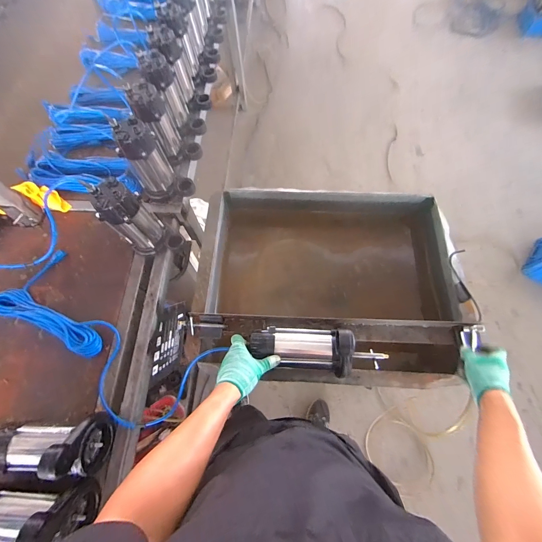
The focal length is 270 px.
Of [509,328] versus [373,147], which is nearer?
[509,328]

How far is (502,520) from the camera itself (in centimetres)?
39.7

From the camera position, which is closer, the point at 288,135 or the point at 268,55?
the point at 288,135

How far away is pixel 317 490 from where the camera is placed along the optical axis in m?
0.304

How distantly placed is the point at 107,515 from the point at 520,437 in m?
0.607

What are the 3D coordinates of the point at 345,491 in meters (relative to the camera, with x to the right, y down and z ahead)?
(0.089, 0.263, 0.324)

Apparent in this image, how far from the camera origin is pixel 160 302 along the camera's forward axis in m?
0.785

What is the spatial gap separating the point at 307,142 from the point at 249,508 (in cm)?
202.0

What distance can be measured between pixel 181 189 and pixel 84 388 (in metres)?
0.620

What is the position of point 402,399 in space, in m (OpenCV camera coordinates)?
(0.624, 0.610, 1.288)

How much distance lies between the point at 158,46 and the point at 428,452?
1.889 m

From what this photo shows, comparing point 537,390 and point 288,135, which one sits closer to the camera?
point 537,390

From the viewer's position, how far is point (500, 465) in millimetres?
431

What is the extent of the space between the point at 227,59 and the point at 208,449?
85.18 inches

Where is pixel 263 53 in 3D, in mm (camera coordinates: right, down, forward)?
(-61, -1824, 2277)

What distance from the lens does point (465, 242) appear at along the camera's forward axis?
1709 mm

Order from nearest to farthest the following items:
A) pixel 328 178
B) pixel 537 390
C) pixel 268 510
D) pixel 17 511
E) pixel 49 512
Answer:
pixel 268 510, pixel 49 512, pixel 17 511, pixel 537 390, pixel 328 178

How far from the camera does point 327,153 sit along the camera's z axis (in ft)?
6.078

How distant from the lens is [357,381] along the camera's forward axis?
2.164ft

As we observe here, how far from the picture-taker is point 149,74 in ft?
2.568

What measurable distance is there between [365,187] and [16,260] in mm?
1791

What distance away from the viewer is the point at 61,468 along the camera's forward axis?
1.652ft

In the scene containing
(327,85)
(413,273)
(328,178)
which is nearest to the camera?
(413,273)
